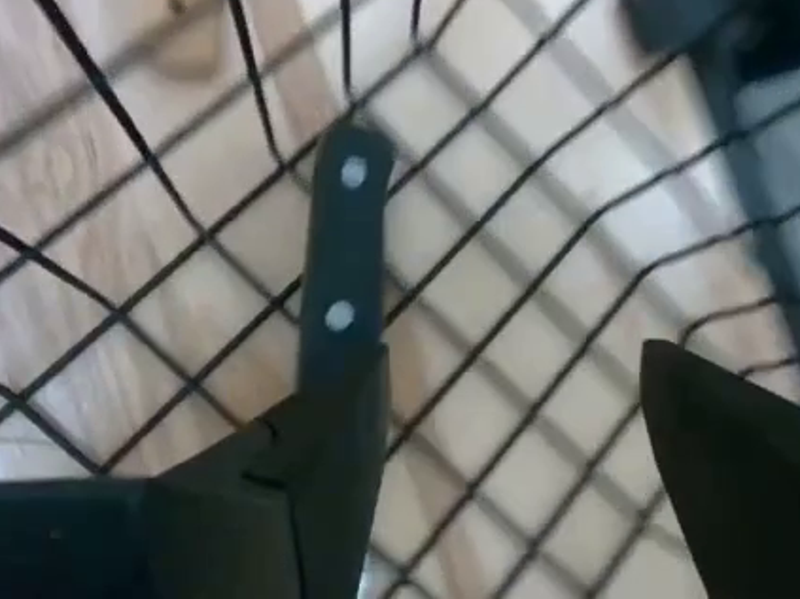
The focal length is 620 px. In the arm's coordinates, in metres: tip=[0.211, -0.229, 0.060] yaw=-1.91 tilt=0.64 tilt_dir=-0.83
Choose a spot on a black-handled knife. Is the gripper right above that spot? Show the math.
Black-handled knife: at (343, 259)
Where the gripper would land: (421, 380)
Gap right in the image ≈ -0.026 m
Gap up in the image ≈ 0.029 m
Image right, in the arm's axes = (cos(yaw), sin(yaw)) = (cos(-1.91), sin(-1.91)) = (-0.333, -0.943)
Image up, in the arm's axes = (-sin(yaw), cos(yaw)) = (0.943, -0.333)
Move = gap right × image right + gap up × image up = -0.026 × (-0.333, -0.943) + 0.029 × (0.943, -0.333) = (0.036, 0.015) m
Target = tip + move = (0.211, -0.229) + (0.036, 0.015) = (0.247, -0.214) m
Length of the move = √(0.036² + 0.015²) = 0.039 m
Lined up (within 0.02 m)? 0.039 ≥ 0.02, so no
